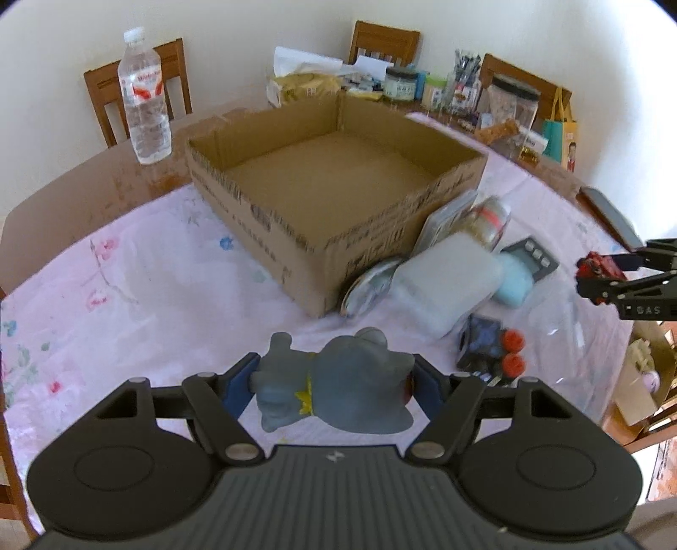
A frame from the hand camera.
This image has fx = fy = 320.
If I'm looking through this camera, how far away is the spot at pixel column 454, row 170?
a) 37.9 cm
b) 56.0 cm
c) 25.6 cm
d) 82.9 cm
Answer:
c) 25.6 cm
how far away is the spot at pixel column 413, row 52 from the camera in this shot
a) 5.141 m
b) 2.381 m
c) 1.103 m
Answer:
c) 1.103 m
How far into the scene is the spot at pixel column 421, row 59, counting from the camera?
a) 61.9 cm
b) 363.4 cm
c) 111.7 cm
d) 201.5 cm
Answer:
c) 111.7 cm
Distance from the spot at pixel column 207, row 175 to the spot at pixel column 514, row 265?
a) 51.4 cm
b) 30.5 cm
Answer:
b) 30.5 cm
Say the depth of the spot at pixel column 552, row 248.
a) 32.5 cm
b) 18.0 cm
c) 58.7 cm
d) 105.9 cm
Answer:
a) 32.5 cm
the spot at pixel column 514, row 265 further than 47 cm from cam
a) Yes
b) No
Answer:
b) No
